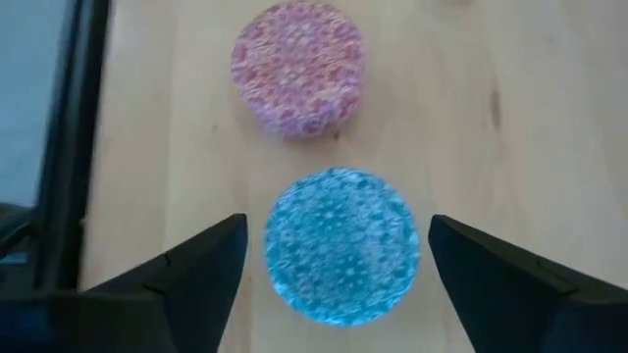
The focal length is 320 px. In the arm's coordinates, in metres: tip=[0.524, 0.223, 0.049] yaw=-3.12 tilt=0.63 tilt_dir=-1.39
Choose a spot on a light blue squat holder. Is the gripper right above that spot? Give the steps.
Light blue squat holder: at (342, 246)
Spot straight below the gripper: (343, 230)
Gap right in the image ≈ 0.000 m
Gap up in the image ≈ -0.005 m
Image right, in the arm's axes = (cos(yaw), sin(yaw)) = (cos(-3.12), sin(-3.12)) = (-1.000, -0.022)
Image up, in the arm's axes = (-sin(yaw), cos(yaw)) = (0.022, -1.000)
Move = gap right × image right + gap up × image up = 0.000 × (-1.000, -0.022) + (-0.005) × (0.022, -1.000) = (0.000, 0.005) m
Goal = tip + move = (0.524, 0.223) + (0.000, 0.005) = (0.524, 0.228) m
Distance to move = √(0.000² + 0.005²) = 0.005 m
Lined up (within 0.02 m)? 0.005 < 0.02, so yes
